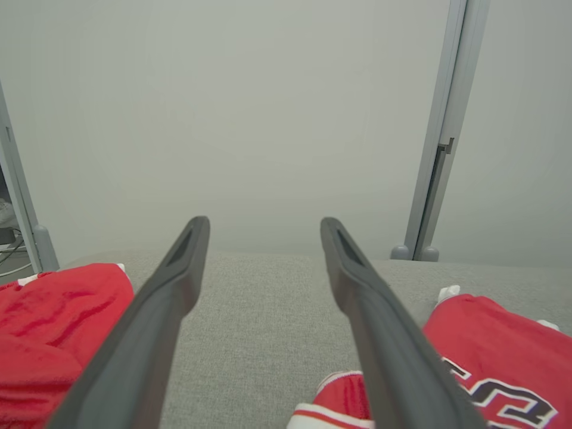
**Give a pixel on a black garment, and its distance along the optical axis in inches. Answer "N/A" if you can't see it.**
N/A

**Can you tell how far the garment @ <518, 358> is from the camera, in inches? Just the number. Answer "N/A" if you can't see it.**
8.2

